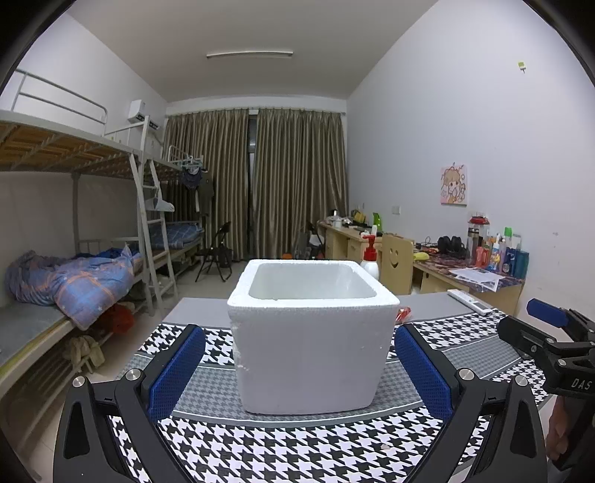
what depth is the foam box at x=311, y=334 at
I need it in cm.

21.1 cm or so.

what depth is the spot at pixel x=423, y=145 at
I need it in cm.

168.2 cm or so.

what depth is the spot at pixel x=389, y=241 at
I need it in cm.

134.5 cm or so.

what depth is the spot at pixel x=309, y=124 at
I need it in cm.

351.7 cm or so.

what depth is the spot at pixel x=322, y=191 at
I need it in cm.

381.6 cm or so.

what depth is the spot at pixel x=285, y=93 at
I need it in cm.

333.6 cm or so.

